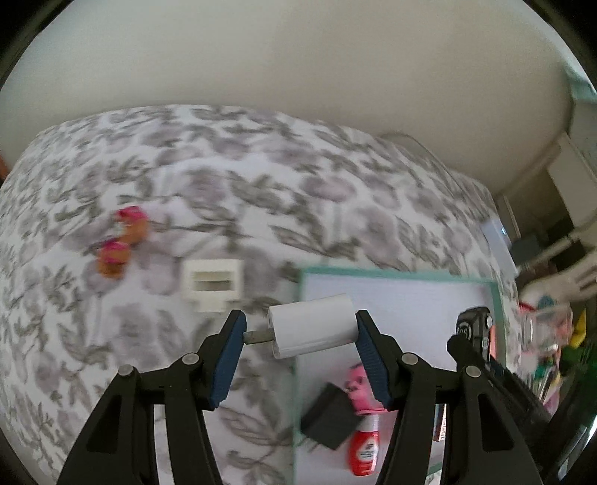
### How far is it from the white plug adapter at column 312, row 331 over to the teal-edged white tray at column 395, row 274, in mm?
Looks like 145 millimeters.

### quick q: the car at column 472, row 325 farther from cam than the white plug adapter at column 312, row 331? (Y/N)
Y

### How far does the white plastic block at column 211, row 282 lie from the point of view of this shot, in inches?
The depth is 7.3 inches.

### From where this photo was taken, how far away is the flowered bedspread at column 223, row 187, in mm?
Around 251 millimeters.

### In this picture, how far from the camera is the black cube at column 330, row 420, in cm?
It's roughly 14.8 centimeters from the lens.

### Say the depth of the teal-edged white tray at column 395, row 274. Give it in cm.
Approximately 21.6 centimeters.

